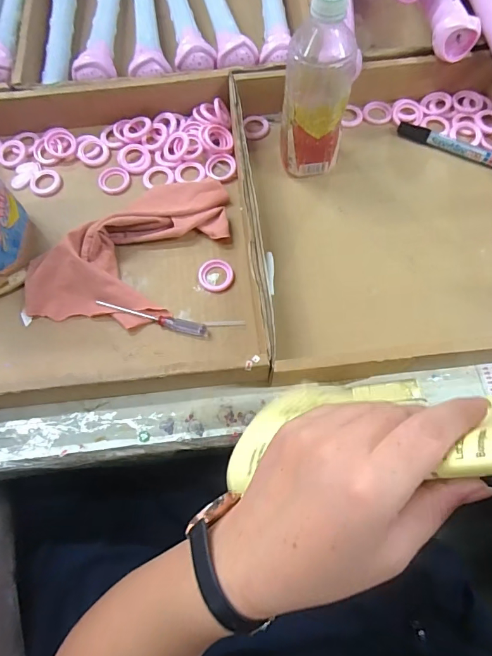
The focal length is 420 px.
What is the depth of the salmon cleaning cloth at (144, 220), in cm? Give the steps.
Opposite edges: (24, 311), (229, 203)
Real size across the line of sight ≈ 25.0 cm
Apparent size = √((229 − 24)² + (311 − 203)²) = 232 px
Depth = focal length × real size / apparent size = 420 × 25.0 / 232 = 45.3 cm
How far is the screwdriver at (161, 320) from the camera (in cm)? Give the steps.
Opposite edges: (96, 303), (207, 329)
Real size across the line of sight ≈ 12.0 cm
Apparent size = √((207 − 96)² + (329 − 303)²) = 114 px
Depth = focal length × real size / apparent size = 420 × 12.0 / 114 = 44.2 cm
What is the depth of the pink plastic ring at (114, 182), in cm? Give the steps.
Opposite edges: (97, 181), (131, 181)
Real size across the line of sight ≈ 4.1 cm
Apparent size = 131 − 97 = 34 px
Depth = focal length × real size / apparent size = 420 × 4.1 / 34 = 50.6 cm
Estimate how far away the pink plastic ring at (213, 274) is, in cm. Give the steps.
Opposite edges: (197, 276), (234, 276)
Real size across the line of sight ≈ 4.1 cm
Apparent size = 234 − 197 = 37 px
Depth = focal length × real size / apparent size = 420 × 4.1 / 37 = 46.5 cm
